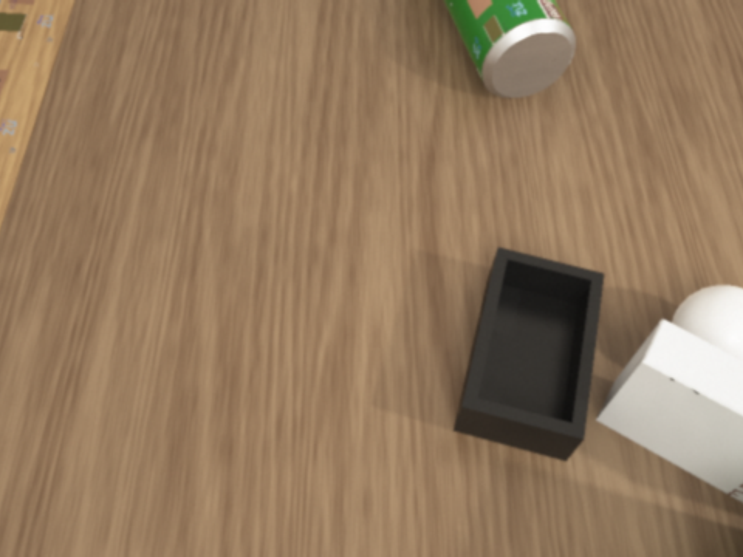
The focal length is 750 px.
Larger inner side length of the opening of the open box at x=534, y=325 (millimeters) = 69
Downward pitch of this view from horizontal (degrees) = 58
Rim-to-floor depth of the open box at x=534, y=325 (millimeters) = 21
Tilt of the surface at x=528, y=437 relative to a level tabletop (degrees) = 90
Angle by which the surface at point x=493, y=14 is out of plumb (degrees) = 46
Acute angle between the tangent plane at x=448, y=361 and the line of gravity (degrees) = 90
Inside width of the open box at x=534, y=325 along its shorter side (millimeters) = 38
